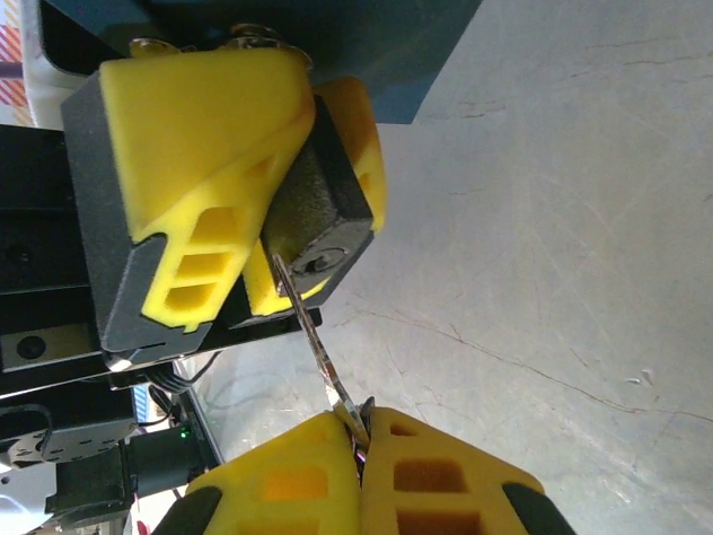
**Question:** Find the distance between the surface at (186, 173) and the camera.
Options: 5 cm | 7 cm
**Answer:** 7 cm

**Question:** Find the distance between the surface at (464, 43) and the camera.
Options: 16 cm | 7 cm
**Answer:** 16 cm

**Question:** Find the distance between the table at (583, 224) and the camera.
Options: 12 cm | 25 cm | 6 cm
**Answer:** 12 cm

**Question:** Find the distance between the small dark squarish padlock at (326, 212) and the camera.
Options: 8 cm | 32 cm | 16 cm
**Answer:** 8 cm

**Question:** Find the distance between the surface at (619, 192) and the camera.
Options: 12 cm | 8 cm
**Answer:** 12 cm

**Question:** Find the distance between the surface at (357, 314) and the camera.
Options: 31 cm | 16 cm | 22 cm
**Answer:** 22 cm

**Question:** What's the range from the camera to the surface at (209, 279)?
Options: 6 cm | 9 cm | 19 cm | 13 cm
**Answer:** 9 cm

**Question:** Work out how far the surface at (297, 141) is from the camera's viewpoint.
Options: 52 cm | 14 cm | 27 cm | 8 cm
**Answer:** 8 cm

